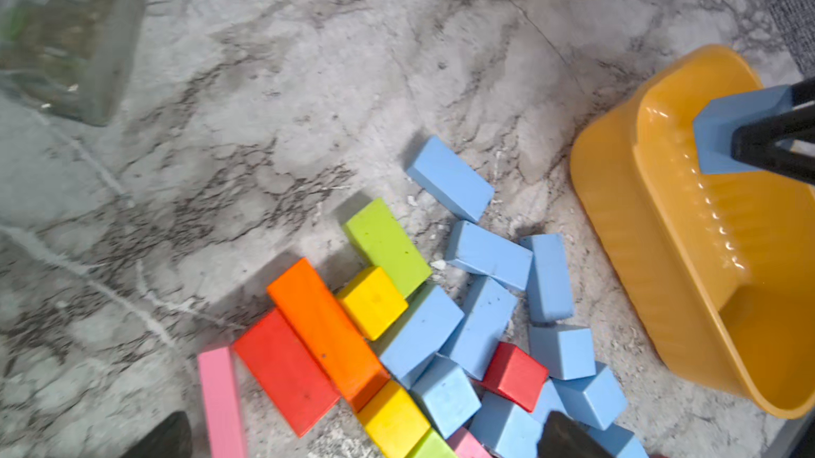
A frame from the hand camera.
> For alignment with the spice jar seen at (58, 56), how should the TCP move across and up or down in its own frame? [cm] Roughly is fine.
14 left, then 8 up
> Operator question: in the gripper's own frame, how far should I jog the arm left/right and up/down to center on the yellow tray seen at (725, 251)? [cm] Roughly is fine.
34 right, then 8 down
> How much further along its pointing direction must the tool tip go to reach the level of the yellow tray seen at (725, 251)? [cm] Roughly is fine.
22
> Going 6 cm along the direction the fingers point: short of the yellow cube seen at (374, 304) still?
yes
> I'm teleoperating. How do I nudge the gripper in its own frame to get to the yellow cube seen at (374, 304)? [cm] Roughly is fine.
1 right, then 4 down, then 10 forward
